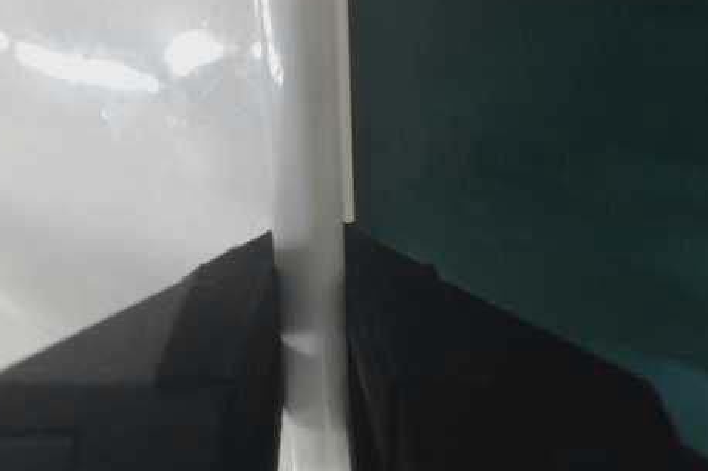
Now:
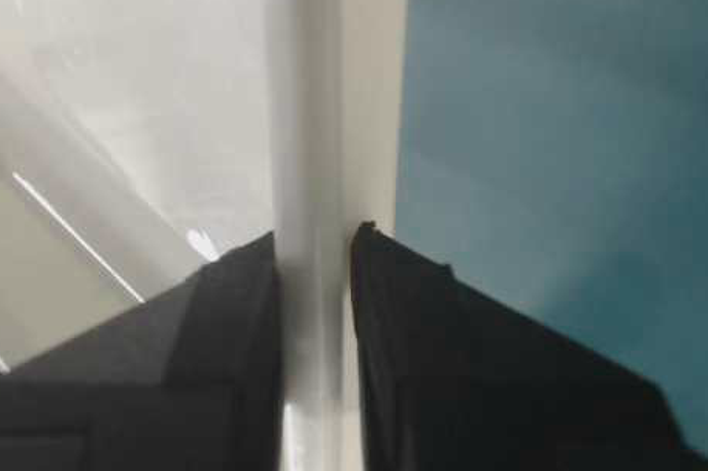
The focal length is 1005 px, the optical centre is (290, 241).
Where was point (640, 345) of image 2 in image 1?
out of view
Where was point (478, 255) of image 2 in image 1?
out of view
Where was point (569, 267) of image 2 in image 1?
out of view
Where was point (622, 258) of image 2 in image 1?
out of view
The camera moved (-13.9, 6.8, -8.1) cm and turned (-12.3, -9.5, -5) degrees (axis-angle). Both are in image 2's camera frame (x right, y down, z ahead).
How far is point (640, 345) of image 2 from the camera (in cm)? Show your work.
In image 1: out of view, so can't triangulate
Estimated depth ≈ 48.2 cm
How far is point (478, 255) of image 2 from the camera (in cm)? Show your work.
In image 1: out of view, so can't triangulate
Estimated depth ≈ 54.8 cm
